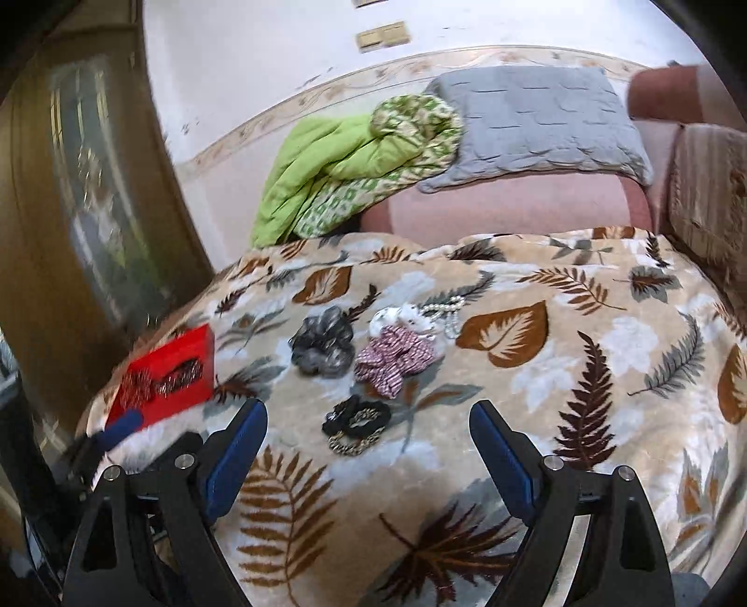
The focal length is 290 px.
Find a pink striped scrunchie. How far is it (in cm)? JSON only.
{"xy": [395, 360], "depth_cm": 33.8}
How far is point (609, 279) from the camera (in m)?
0.37
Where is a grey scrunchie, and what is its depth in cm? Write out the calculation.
Pixel: (322, 348)
Edges: (290, 348), (352, 340)
Size in pixels = √((352 - 290)² + (348 - 340)²) = 63 px
Physical size ≈ 8.8 cm
Depth = focal length · physical size / size in pixels = 290 · 8.8 / 63 = 40.5 cm
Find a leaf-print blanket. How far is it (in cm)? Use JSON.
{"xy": [504, 327], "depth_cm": 37.7}
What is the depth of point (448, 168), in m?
0.60
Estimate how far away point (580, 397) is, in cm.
23.8
